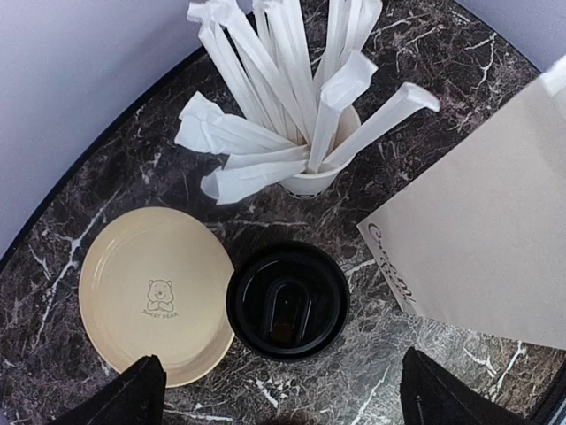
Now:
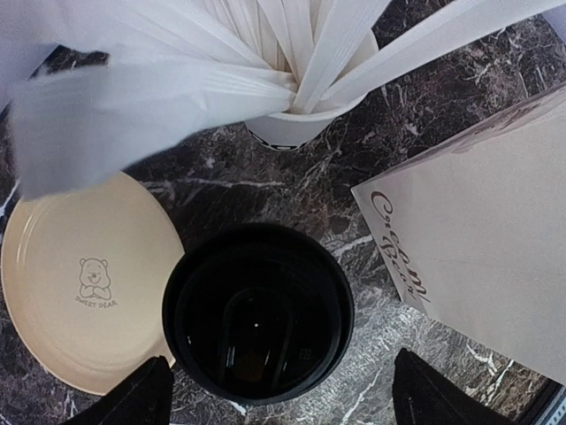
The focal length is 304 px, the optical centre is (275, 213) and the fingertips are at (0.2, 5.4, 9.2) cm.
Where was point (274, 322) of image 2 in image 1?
[298, 301]
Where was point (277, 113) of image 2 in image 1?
[297, 174]
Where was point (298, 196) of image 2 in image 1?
[317, 231]
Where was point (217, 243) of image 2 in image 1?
[260, 253]
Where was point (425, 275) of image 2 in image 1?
[408, 280]
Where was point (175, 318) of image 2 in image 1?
[236, 305]
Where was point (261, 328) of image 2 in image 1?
[289, 303]
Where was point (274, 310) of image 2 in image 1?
[297, 292]
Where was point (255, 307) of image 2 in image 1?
[285, 290]
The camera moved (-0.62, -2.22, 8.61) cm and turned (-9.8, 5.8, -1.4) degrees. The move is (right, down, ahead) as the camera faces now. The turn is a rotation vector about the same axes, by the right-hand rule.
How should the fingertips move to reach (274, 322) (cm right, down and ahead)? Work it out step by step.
Match in image 1: (298, 301)
Lens distortion: small
With the camera's turn undone = (298, 301) rotated by (9.8, -5.8, 1.4) degrees = (265, 247)
Parallax in y = 247 - 322 = -75 px
Pixels from centre = 247 - 213 = 34 px
Depth = (focal length * move down - pixels from centre * move ahead) / parallax = (304 * (-2.22) - 34 * 8.61) / (-75) = (-674.88 - 292.74) / (-75) = -967.62 / (-75) = 12.9 cm
Right of the camera ≈ 0.0 cm
Down from the camera ≈ 4.8 cm
From the fingertips = (right, down, depth) - fingertips = (0.0, 4.8, 12.9) - (0.2, 5.4, 9.2) = (-0.2, -0.6, 3.7) cm
Is that point where the fingertips would close? no
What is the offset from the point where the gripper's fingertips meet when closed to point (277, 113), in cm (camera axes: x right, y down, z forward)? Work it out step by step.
Match in image 1: (297, 174)
Lens distortion: too large to triangulate
Estimated depth ≈ 13.3 cm
Right of the camera = (x - centre x) * depth / focal length = (277 - 275) * 13.3 / 304 = 0.1 cm
Down from the camera = (y - centre y) * depth / focal length = (113 - 213) * 13.3 / 304 = -4.4 cm
From the fingertips = (right, down, depth) - fingertips = (0.1, -4.4, 13.3) - (0.2, 5.4, 9.2) = (-0.1, -9.8, 4.1) cm
Is that point where the fingertips would close? no
